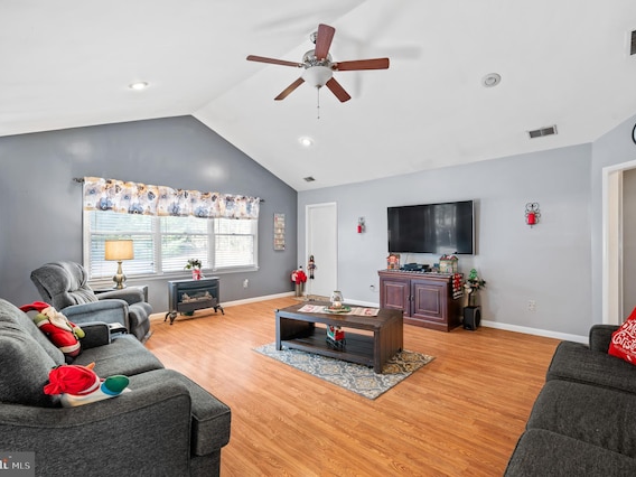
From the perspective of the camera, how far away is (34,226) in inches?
158

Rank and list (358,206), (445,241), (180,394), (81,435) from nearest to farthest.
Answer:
(81,435) < (180,394) < (445,241) < (358,206)

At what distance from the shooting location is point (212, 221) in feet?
19.2

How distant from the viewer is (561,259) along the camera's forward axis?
13.4ft

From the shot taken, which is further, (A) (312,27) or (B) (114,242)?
(B) (114,242)

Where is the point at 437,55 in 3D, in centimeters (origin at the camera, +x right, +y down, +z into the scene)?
(116, -178, 321)

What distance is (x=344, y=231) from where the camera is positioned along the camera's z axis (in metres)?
6.44

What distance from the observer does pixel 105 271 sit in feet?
15.2

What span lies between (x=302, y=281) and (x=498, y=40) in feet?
15.9

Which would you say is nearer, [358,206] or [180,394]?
[180,394]

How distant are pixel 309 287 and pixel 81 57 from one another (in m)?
5.58

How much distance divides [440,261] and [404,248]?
69 centimetres

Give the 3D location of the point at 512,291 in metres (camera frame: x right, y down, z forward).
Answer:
(2.62, 0.72, 4.46)

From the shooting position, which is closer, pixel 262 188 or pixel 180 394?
pixel 180 394

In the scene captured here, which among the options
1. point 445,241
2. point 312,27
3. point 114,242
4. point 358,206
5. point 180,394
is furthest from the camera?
point 358,206

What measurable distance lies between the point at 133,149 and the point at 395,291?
448 centimetres

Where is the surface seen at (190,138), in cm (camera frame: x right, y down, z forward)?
(-212, -167, 547)

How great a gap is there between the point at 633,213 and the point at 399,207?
9.61ft

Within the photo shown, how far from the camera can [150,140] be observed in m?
5.02

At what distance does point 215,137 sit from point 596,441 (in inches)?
234

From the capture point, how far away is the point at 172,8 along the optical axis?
6.46ft

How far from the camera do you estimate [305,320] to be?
3507 mm

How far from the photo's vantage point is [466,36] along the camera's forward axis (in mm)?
2943
